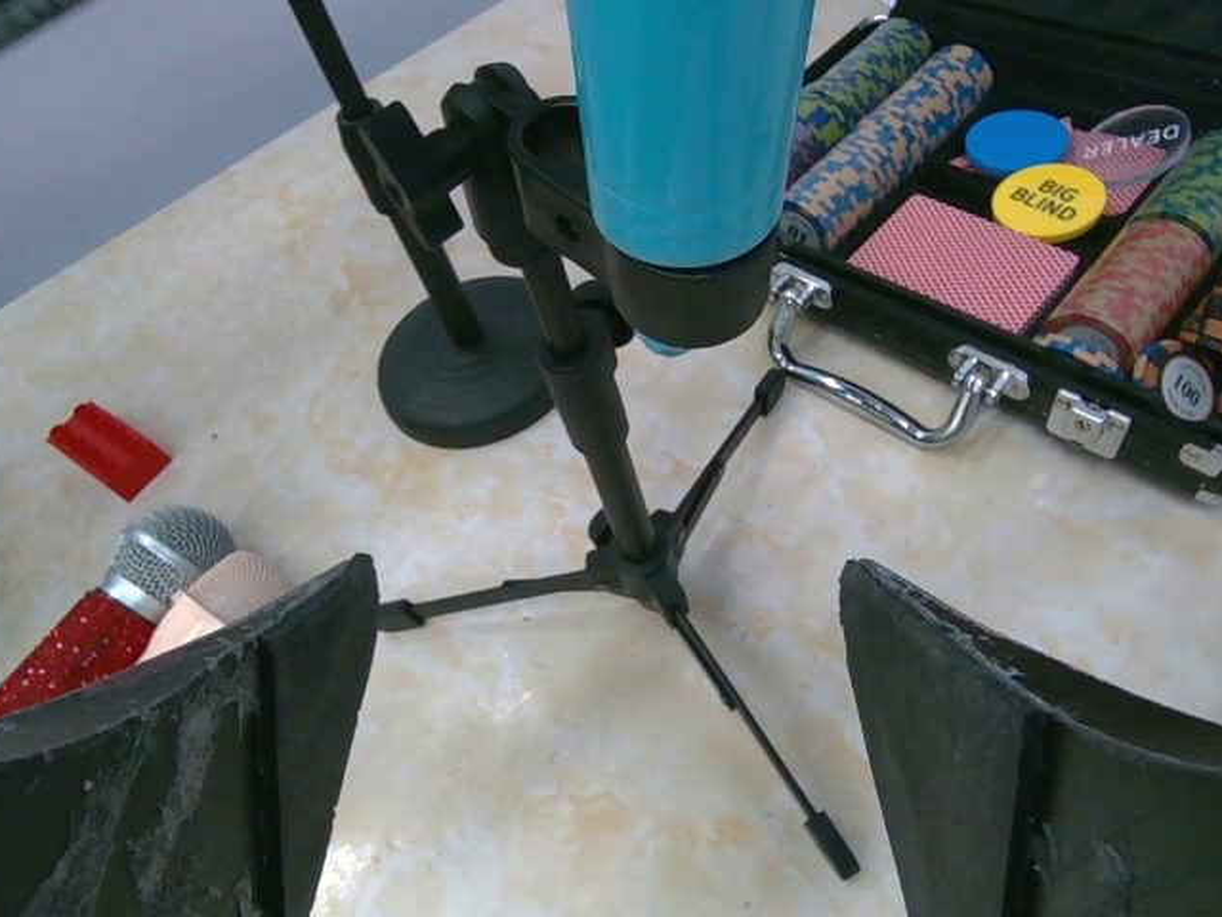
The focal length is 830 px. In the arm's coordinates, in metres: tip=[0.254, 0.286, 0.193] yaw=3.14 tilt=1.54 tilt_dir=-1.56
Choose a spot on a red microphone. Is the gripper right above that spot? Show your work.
Red microphone: pixel (176, 543)
Where the gripper would land: (710, 837)
Gap right in the picture ≈ -0.218 m
Gap up in the picture ≈ 0.116 m
Picture right, in the arm's axes = (cos(yaw), sin(yaw)) = (cos(3.14), sin(3.14)) = (-1.000, 0.002)
Picture up, in the arm's axes = (-sin(yaw), cos(yaw)) = (-0.002, -1.000)
Move = gap right · picture right + gap up · picture up = -0.218 · (-1.000, 0.002) + 0.116 · (-0.002, -1.000) = (0.218, -0.116) m
New position = tip + move = (0.254, 0.286) + (0.218, -0.116) = (0.472, 0.170) m
Length of the move = √(0.218² + (-0.116)²) = 0.247 m
Lined up (within 0.02 m)? 0.247 ≥ 0.02, so no
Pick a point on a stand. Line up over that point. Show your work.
Stand: pixel (503, 151)
Where the gripper would land: (710, 837)
Gap right in the picture ≈ -0.013 m
Gap up in the picture ≈ 0.072 m
Picture right, in the arm's axes = (cos(yaw), sin(yaw)) = (cos(3.14), sin(3.14)) = (-1.000, 0.002)
Picture up, in the arm's axes = (-sin(yaw), cos(yaw)) = (-0.002, -1.000)
Move = gap right · picture right + gap up · picture up = -0.013 · (-1.000, 0.002) + 0.072 · (-0.002, -1.000) = (0.013, -0.072) m
New position = tip + move = (0.254, 0.286) + (0.013, -0.072) = (0.267, 0.214) m
Length of the move = √(0.013² + (-0.072)²) = 0.073 m
Lined up to begin with (within 0.02 m)? 0.073 ≥ 0.02, so no
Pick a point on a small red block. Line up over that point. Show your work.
Small red block: pixel (98, 440)
Where the gripper would land: (710, 837)
Gap right in the picture ≈ -0.312 m
Gap up in the picture ≈ 0.206 m
Picture right, in the arm's axes = (cos(yaw), sin(yaw)) = (cos(3.14), sin(3.14)) = (-1.000, 0.002)
Picture up, in the arm's axes = (-sin(yaw), cos(yaw)) = (-0.002, -1.000)
Move = gap right · picture right + gap up · picture up = -0.312 · (-1.000, 0.002) + 0.206 · (-0.002, -1.000) = (0.312, -0.207) m
New position = tip + move = (0.254, 0.286) + (0.312, -0.207) = (0.566, 0.079) m
Length of the move = √(0.312² + (-0.207)²) = 0.374 m
Lined up to begin with (within 0.02 m)? 0.374 ≥ 0.02, so no
